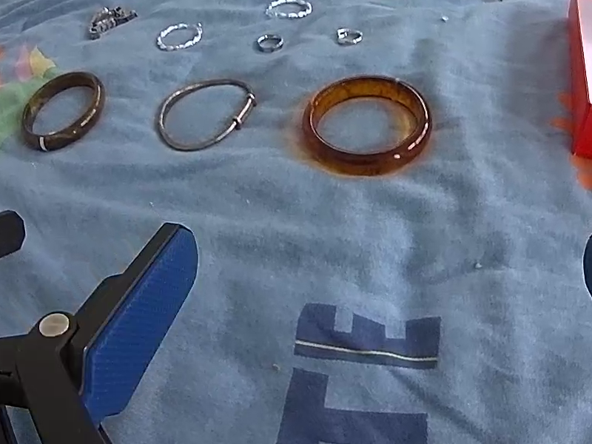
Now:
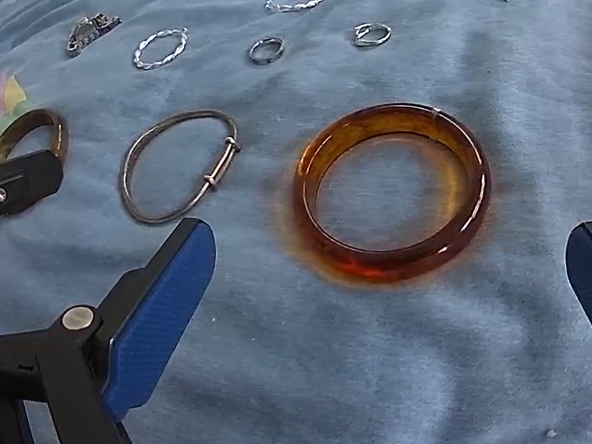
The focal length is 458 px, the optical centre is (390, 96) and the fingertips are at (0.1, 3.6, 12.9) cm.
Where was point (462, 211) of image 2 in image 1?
[413, 137]
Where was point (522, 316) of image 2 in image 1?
[454, 193]
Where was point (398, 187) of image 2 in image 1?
[371, 125]
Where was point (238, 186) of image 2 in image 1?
[257, 125]
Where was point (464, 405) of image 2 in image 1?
[420, 245]
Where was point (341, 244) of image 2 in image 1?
[338, 150]
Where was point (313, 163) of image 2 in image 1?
[313, 111]
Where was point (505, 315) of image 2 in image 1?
[443, 192]
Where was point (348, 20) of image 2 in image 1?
[331, 26]
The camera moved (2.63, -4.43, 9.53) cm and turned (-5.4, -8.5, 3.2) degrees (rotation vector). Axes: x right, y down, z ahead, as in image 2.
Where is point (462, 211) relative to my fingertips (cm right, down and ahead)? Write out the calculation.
Match in image 1: (413, 137)
Lens distortion: small
Without the rotation = (413, 137) rotated by (5.4, 8.5, -3.2) degrees = (483, 91)
Shift in y = 91 − 211 = -120 px
Pixels from centre = 91 − 96 = -5 px
Depth = (focal length × move down − pixels from centre × move ahead) / shift = (458 × (-4.43) − (-5) × 9.53) / (-120) = (-2028.94 − (-47.65)) / (-120) = -1981.29 / (-120) = 16.5 cm
Right of the camera ≈ 2.7 cm
Down from the camera ≈ 4.3 cm
From the fingertips = (right, down, depth) − fingertips = (2.7, 4.3, 16.5) − (0.1, 3.6, 12.9) = (2.6, 0.7, 3.6) cm
Is that point where the fingertips would close? no
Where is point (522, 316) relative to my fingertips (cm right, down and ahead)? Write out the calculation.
Match in image 1: (454, 193)
Lens distortion: too large to triangulate
Depth ≈ 12.9 cm
Right of the camera ≈ 4.2 cm
Down from the camera ≈ 7.0 cm
From the fingertips = (right, down, depth) − fingertips = (4.2, 7.0, 12.9) − (0.1, 3.6, 12.9) = (4.1, 3.4, 0.0) cm
Is that point where the fingertips would close? no
